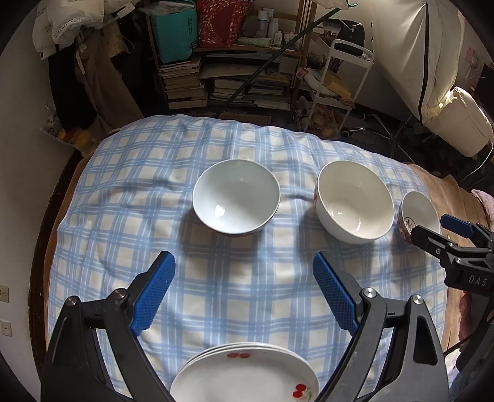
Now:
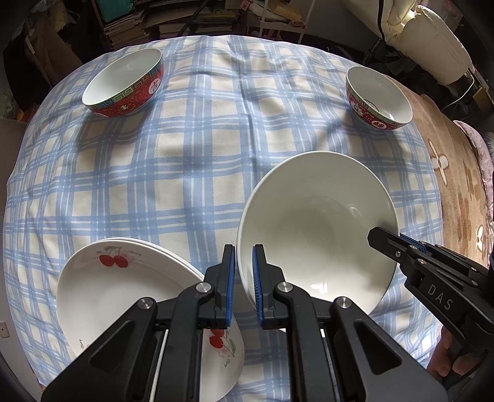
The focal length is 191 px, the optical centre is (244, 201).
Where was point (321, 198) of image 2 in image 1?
hidden
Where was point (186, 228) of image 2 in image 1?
[289, 330]
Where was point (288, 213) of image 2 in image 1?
hidden
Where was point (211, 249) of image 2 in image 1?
[305, 342]
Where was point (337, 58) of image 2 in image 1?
[389, 167]
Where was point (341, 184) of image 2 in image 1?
hidden
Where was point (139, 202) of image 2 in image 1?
[259, 315]
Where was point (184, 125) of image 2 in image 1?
[293, 256]
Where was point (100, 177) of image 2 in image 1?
[215, 288]
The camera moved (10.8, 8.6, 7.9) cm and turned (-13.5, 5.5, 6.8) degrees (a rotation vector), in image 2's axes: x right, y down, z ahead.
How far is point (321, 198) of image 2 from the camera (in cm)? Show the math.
Same point in image 1: hidden, so can't triangulate
Depth by eye ≈ 15.5 cm
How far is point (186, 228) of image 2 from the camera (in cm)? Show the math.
Same point in image 1: (289, 330)
Lens distortion: too large to triangulate
Depth by eye ≈ 16.4 cm
